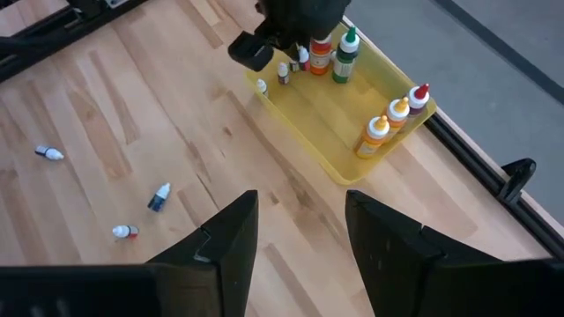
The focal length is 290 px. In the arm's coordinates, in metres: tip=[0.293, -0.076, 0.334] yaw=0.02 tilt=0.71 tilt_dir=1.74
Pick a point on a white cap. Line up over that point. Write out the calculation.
White cap: pixel (283, 66)
Spot straight below the gripper: (315, 245)
Gap right in the image ≈ -0.042 m
Gap up in the image ≈ 0.289 m
Image right, in the arm's axes = (cos(yaw), sin(yaw)) = (cos(0.02), sin(0.02)) = (1.000, 0.020)
Image up, in the arm's axes = (-sin(yaw), cos(yaw)) = (-0.020, 1.000)
Move = gap right × image right + gap up × image up = -0.042 × (1.000, 0.020) + 0.289 × (-0.020, 1.000) = (-0.048, 0.288) m
New position = tip + move = (0.293, -0.076) + (-0.048, 0.288) = (0.245, 0.212) m
Distance to move = √((-0.048)² + 0.288²) = 0.292 m
Lined up before the move (within 0.02 m)? 0.292 ≥ 0.02, so no
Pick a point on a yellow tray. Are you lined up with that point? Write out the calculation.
Yellow tray: pixel (326, 109)
Spot straight below the gripper: (315, 245)
Gap right in the image ≈ 0.029 m
Gap up in the image ≈ 0.226 m
Image right, in the arm's axes = (cos(yaw), sin(yaw)) = (cos(0.02), sin(0.02)) = (1.000, 0.020)
Image up, in the arm's axes = (-sin(yaw), cos(yaw)) = (-0.020, 1.000)
Move = gap right × image right + gap up × image up = 0.029 × (1.000, 0.020) + 0.226 × (-0.020, 1.000) = (0.024, 0.227) m
New position = tip + move = (0.293, -0.076) + (0.024, 0.227) = (0.317, 0.151) m
Distance to move = √(0.024² + 0.227²) = 0.228 m
Lined up (within 0.02 m)? 0.228 ≥ 0.02, so no
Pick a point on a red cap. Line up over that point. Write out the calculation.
Red cap: pixel (421, 91)
Spot straight below the gripper: (315, 245)
Gap right in the image ≈ 0.152 m
Gap up in the image ≈ 0.195 m
Image right, in the arm's axes = (cos(yaw), sin(yaw)) = (cos(0.02), sin(0.02)) = (1.000, 0.020)
Image up, in the arm's axes = (-sin(yaw), cos(yaw)) = (-0.020, 1.000)
Move = gap right × image right + gap up × image up = 0.152 × (1.000, 0.020) + 0.195 × (-0.020, 1.000) = (0.148, 0.198) m
New position = tip + move = (0.293, -0.076) + (0.148, 0.198) = (0.441, 0.122) m
Distance to move = √(0.148² + 0.198²) = 0.247 m
Lined up before the move (within 0.02 m)? 0.247 ≥ 0.02, so no
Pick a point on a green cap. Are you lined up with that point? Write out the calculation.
Green cap: pixel (351, 33)
Spot straight below the gripper: (315, 245)
Gap right in the image ≈ 0.065 m
Gap up in the image ≈ 0.292 m
Image right, in the arm's axes = (cos(yaw), sin(yaw)) = (cos(0.02), sin(0.02)) = (1.000, 0.020)
Image up, in the arm's axes = (-sin(yaw), cos(yaw)) = (-0.020, 1.000)
Move = gap right × image right + gap up × image up = 0.065 × (1.000, 0.020) + 0.292 × (-0.020, 1.000) = (0.059, 0.293) m
New position = tip + move = (0.293, -0.076) + (0.059, 0.293) = (0.352, 0.217) m
Distance to move = √(0.059² + 0.293²) = 0.299 m
Lined up (within 0.02 m)? 0.299 ≥ 0.02, so no
